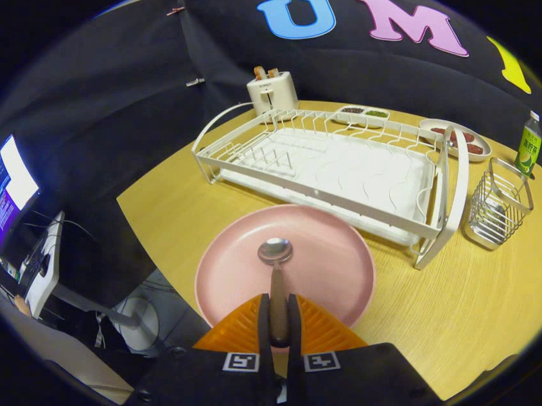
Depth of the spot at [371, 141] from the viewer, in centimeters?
~38.0 cm
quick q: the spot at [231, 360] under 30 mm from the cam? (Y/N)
N
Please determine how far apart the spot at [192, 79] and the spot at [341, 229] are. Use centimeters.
~109.3 cm
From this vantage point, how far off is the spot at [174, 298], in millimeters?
~1037 mm
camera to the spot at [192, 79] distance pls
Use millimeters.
~847 mm
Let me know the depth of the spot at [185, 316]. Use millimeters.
~932 mm
